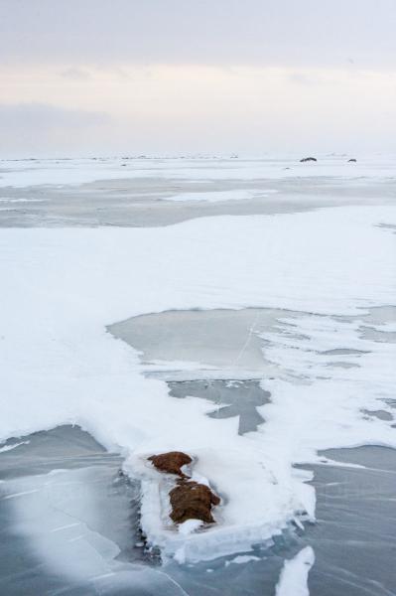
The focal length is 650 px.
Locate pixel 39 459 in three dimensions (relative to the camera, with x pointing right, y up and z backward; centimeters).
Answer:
(-107, -108, -439)

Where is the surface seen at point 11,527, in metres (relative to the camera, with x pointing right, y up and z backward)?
(-1.02, -1.26, -3.58)

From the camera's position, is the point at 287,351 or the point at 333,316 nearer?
the point at 287,351

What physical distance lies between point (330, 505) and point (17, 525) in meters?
1.78

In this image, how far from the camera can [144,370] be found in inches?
237

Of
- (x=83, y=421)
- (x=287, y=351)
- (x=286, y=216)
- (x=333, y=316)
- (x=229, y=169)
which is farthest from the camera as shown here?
(x=229, y=169)

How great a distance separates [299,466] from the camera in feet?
14.0

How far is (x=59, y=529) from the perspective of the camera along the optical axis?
357cm

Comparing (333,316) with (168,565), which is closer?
(168,565)

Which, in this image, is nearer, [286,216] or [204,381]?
[204,381]

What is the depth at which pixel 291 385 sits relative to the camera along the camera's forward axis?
5.65 meters

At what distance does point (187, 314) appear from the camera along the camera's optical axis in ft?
25.9

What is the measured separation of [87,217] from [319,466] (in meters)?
14.6

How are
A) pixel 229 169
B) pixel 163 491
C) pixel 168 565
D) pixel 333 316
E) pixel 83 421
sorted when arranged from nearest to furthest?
pixel 168 565 < pixel 163 491 < pixel 83 421 < pixel 333 316 < pixel 229 169

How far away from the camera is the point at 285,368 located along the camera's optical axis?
20.0ft

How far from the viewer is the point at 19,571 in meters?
3.21

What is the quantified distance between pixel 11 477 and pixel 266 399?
7.02ft

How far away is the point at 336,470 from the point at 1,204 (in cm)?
1961

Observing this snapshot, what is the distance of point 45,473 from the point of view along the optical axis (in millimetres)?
4191

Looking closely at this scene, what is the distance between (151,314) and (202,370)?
2.04 m

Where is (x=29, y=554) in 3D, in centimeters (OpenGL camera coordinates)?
(-87, -132, -335)

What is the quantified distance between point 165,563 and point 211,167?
55.9 metres

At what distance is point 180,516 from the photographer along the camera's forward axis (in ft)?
11.6
